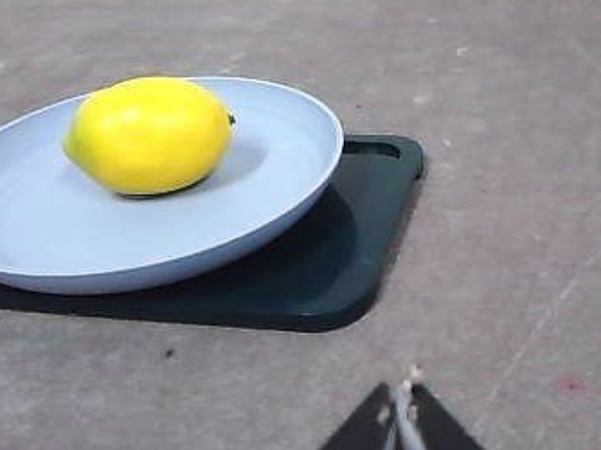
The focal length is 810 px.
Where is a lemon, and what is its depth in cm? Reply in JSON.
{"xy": [152, 134], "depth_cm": 38.2}
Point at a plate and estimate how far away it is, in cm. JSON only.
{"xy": [11, 209], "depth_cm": 40.7}
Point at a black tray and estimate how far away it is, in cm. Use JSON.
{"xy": [315, 278], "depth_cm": 35.1}
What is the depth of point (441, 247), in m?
0.375
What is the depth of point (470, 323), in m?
0.329
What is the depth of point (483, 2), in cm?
66.1
